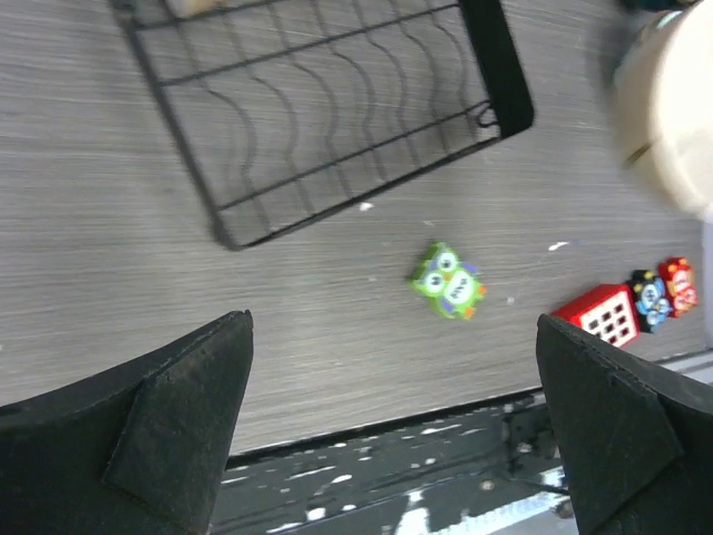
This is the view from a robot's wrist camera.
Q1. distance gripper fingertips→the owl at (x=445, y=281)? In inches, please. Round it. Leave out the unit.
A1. 11

